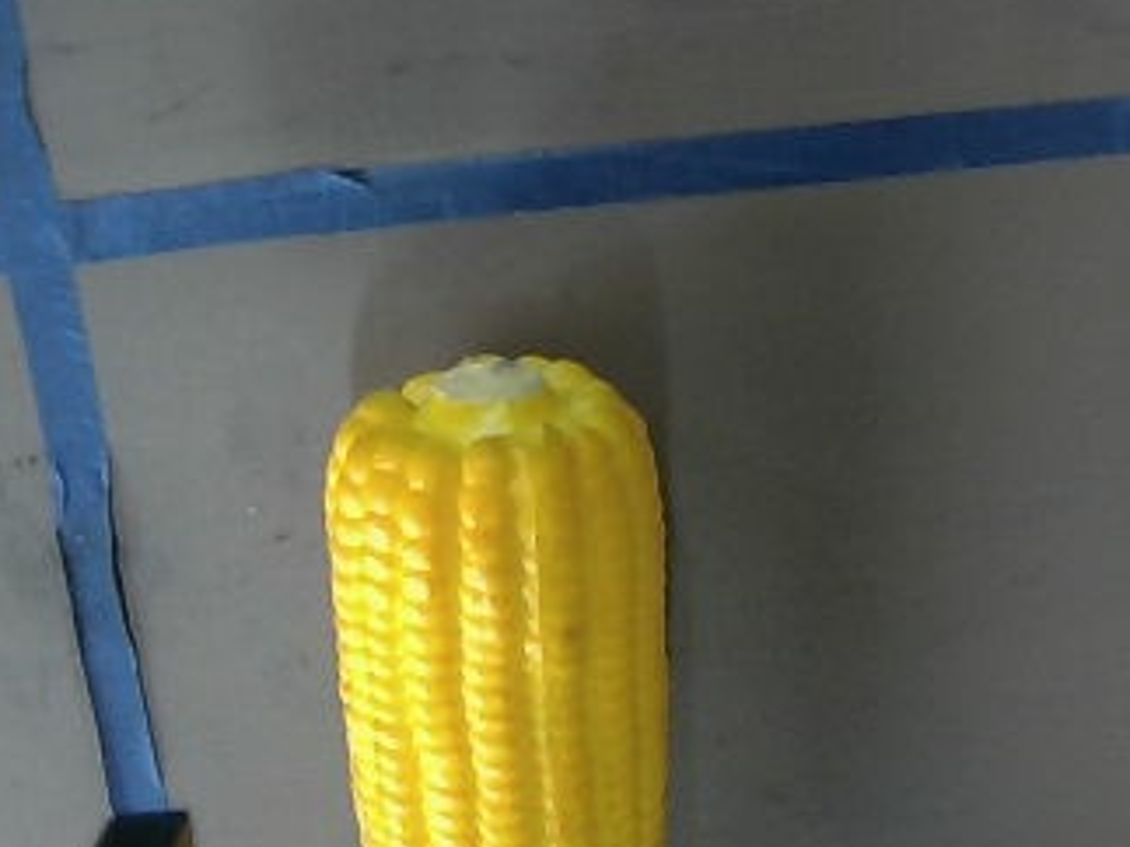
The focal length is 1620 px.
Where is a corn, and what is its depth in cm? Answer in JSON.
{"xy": [491, 484], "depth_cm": 22.4}
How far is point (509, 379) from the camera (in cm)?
23.6
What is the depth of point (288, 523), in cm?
27.1
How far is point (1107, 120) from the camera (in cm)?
25.7
